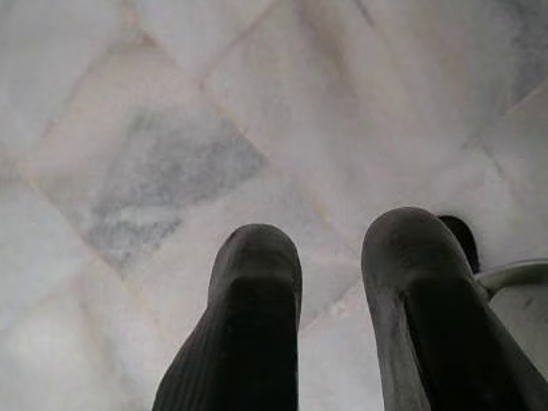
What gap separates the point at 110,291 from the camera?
2.354ft

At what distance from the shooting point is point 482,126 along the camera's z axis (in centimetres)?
60.7

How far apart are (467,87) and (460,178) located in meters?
0.103

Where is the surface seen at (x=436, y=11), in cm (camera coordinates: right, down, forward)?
(18.5, -22.0, 61.4)

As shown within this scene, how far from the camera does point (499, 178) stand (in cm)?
60.5

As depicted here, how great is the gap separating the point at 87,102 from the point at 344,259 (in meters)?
0.385

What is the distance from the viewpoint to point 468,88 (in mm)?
609

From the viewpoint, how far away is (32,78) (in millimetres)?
728

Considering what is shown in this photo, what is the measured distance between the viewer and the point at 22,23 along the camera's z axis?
0.728 m

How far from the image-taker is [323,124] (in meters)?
0.645

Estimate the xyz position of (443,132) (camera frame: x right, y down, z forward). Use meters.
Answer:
(0.194, -0.083, 0.616)

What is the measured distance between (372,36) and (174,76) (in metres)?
0.246

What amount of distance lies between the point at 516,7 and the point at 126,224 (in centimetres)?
53.2

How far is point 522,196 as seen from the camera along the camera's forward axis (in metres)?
0.601

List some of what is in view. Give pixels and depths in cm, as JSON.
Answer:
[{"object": "marble floor", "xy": [134, 103], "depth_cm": 69.6}]

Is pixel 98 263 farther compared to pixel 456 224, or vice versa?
pixel 98 263

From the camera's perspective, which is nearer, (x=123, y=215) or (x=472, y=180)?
(x=472, y=180)
